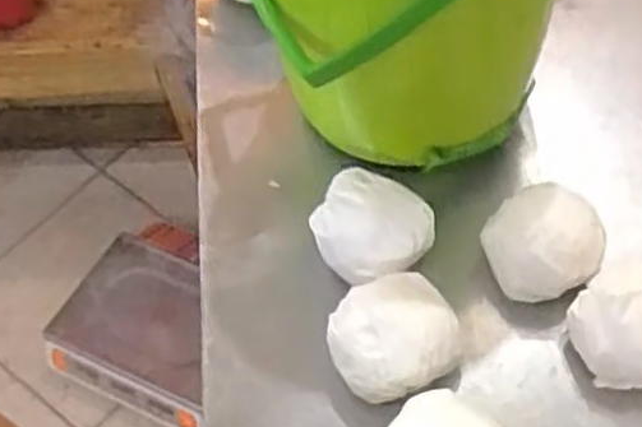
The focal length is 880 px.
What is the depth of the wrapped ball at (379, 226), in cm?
63.9
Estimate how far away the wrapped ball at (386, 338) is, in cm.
59.7
